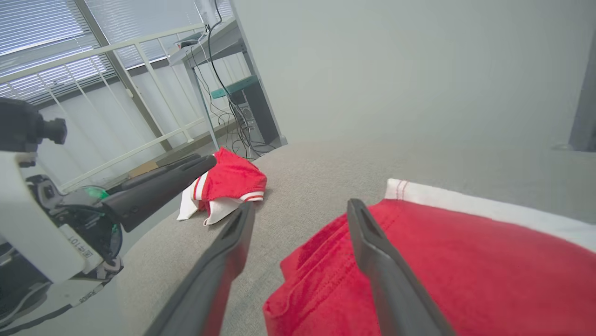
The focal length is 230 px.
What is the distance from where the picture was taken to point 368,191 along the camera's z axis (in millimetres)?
295

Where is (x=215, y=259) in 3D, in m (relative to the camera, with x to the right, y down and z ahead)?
(-0.027, 0.024, 0.074)

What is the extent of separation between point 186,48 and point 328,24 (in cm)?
92.1

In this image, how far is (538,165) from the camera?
0.245m

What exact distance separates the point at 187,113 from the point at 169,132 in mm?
291

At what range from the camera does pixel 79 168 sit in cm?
210.6

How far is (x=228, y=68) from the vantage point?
2.419 metres

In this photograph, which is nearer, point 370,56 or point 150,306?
point 150,306

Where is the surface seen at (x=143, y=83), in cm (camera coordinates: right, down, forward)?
(-154.3, -103.5, 225.5)

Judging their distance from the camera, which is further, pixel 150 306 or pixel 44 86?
pixel 44 86

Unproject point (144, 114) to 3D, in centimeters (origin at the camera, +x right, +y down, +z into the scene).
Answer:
(-156.9, -74.1, 231.1)

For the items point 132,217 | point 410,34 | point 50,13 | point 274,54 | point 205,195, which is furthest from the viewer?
point 50,13

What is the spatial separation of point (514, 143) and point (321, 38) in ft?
1.945

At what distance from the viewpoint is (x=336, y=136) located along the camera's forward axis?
0.882 meters

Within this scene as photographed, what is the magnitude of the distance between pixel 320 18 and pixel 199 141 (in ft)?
7.357

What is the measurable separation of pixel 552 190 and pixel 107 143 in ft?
9.612

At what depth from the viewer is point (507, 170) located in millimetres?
252

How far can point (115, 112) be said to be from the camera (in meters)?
2.179

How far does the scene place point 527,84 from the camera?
0.443m

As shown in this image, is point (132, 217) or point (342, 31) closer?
point (132, 217)

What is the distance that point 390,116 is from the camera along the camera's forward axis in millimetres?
689

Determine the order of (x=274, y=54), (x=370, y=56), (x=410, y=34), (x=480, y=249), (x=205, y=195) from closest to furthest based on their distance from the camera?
(x=480, y=249), (x=205, y=195), (x=410, y=34), (x=370, y=56), (x=274, y=54)

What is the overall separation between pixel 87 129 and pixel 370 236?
287.9 centimetres
